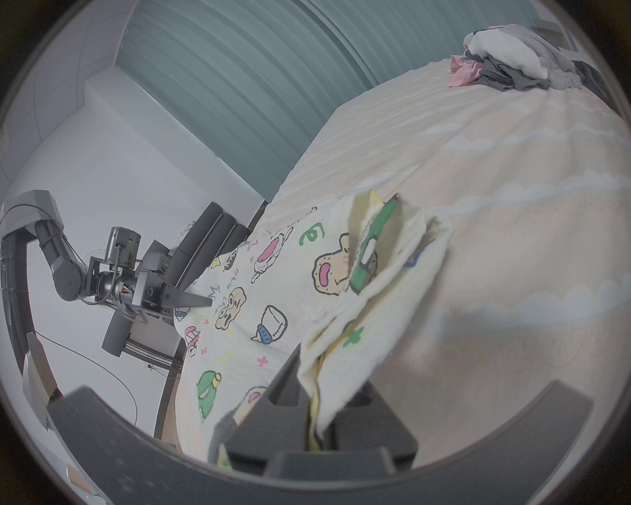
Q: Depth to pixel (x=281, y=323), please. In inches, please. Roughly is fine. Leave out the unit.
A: 4
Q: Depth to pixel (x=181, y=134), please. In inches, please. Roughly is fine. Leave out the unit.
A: 49
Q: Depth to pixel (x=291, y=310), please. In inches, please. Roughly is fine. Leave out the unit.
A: 4
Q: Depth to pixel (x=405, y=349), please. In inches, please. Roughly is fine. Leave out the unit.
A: 3
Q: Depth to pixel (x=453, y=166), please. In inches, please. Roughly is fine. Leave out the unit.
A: 5
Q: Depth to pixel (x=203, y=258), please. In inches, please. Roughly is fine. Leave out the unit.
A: 56
